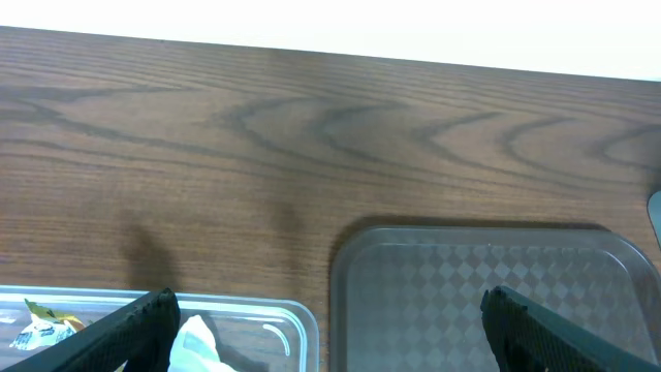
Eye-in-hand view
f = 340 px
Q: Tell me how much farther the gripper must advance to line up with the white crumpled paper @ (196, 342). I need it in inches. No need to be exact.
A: 4 inches
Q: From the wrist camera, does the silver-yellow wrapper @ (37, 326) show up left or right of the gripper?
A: Left
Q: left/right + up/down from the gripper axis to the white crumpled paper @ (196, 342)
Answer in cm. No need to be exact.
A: 11 centimeters left, 15 centimeters down
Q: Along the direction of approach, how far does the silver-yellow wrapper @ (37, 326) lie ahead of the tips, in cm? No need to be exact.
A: 11 centimeters
